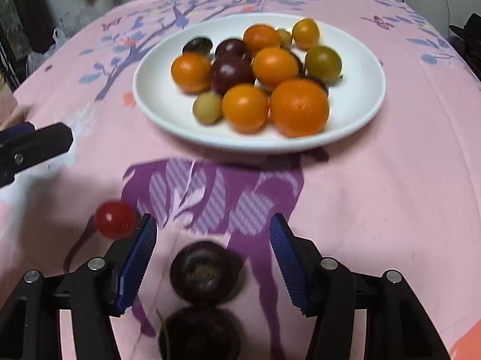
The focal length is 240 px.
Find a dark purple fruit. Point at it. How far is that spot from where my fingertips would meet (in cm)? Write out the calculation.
Where the fingertips would meet: pixel (216, 223), depth: about 12.9 cm
Dark purple fruit: pixel (230, 71), depth: about 18.9 cm
Forward = object depth - fingertip depth = 18.9 - 12.9 = 6.0 cm
Right of the fingertips: about 1.3 cm
Down from the fingertips: about -11.0 cm
Distance = sqrt(forward^2 + right^2 + down^2) = sqrt(6.0^2 + 1.3^2 + (-11.0)^2) = 12.6 cm
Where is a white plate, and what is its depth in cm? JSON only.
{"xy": [356, 99], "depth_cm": 18.5}
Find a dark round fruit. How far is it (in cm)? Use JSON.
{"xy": [205, 342], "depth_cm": 9.0}
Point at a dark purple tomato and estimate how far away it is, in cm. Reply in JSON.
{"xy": [232, 45], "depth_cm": 21.6}
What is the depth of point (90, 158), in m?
0.211
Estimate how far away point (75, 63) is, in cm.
37.8
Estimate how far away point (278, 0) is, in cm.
39.9
